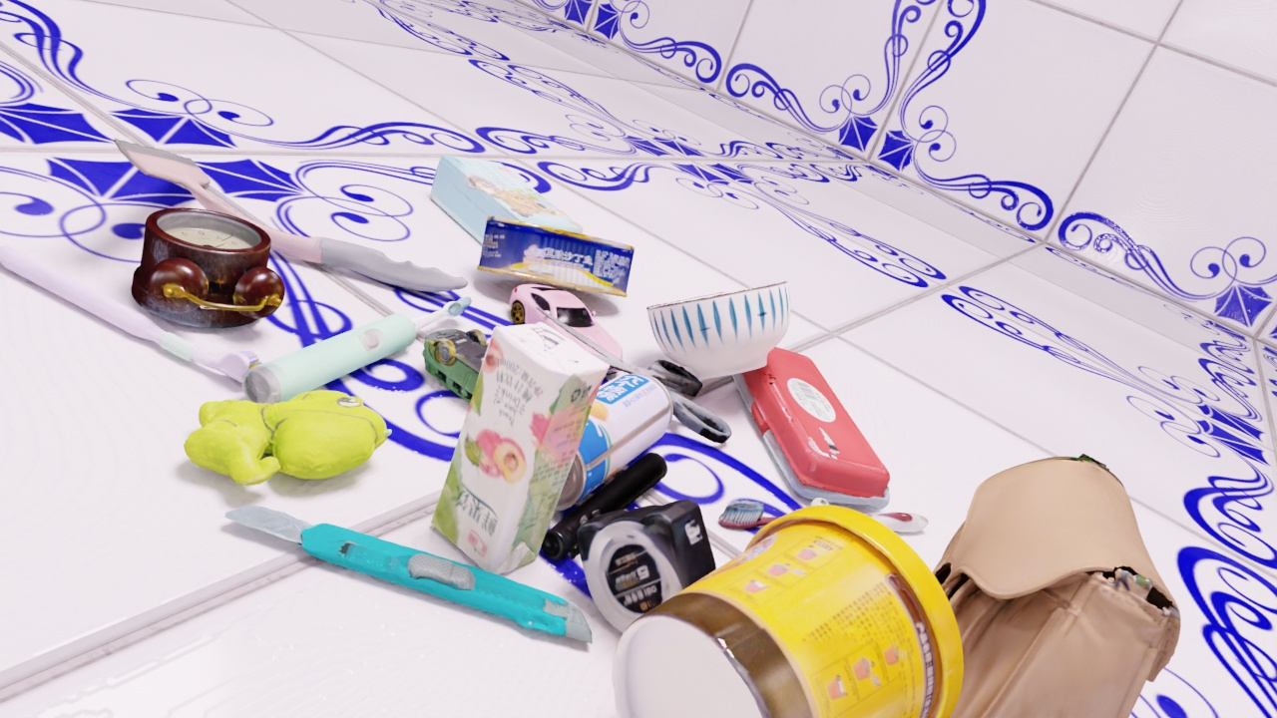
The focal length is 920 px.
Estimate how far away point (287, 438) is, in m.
0.478
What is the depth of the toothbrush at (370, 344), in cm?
62.2
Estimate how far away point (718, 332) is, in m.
0.714
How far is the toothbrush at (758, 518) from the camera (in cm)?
63.7
